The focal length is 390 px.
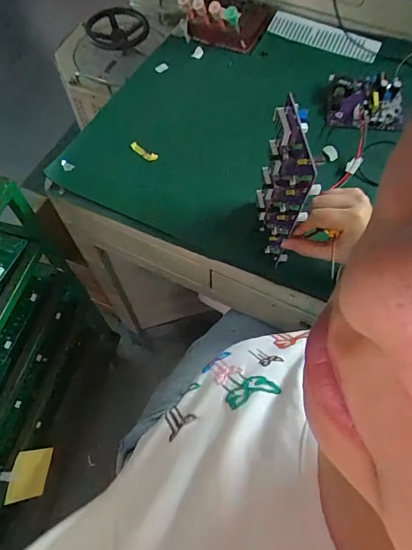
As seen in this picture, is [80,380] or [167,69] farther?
[80,380]

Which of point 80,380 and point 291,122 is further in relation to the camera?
point 80,380

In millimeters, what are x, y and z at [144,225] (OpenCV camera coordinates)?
(-89, -72, 571)

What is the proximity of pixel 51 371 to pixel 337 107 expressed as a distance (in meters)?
0.807

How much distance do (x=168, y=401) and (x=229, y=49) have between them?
2.007 ft

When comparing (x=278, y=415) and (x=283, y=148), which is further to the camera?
(x=283, y=148)

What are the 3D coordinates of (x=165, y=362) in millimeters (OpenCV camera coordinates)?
(-133, 287, 1291)

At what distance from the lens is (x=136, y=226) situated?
0.570 m

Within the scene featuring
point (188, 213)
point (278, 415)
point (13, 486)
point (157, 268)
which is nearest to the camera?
point (278, 415)

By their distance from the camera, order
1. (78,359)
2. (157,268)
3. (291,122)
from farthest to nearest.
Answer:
(78,359) > (157,268) > (291,122)

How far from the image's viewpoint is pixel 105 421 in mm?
1100

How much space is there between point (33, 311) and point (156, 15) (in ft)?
2.580

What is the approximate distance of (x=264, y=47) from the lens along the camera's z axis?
0.714 meters

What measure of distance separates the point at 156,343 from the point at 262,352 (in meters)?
0.972

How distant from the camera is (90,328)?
1.002 m

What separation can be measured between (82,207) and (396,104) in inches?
20.83

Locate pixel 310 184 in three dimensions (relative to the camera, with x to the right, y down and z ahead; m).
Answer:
(0.102, -0.088, 0.382)

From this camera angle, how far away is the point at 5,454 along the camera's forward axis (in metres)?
0.795

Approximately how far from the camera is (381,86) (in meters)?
0.642

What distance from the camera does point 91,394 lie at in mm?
1063

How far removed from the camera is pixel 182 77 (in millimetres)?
701

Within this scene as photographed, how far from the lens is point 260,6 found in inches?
29.49

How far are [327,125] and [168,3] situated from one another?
2.316 ft
